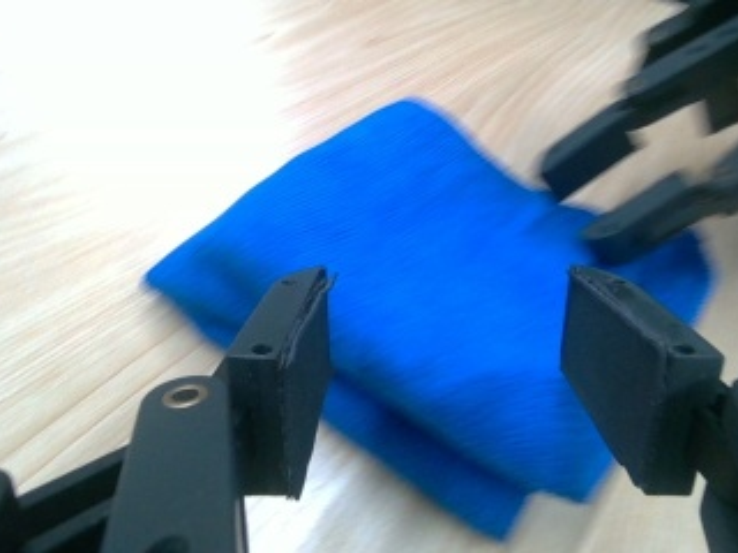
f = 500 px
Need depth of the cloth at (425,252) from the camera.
Approx. 18.6 cm.
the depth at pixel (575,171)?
Approx. 19.4 cm.
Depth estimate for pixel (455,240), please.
Approx. 19.2 cm.
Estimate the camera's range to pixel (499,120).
Approx. 28.1 cm.
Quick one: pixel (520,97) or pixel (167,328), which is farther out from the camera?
Pixel (520,97).
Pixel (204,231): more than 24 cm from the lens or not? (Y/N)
N.
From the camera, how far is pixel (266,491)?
Approx. 7.6 cm.
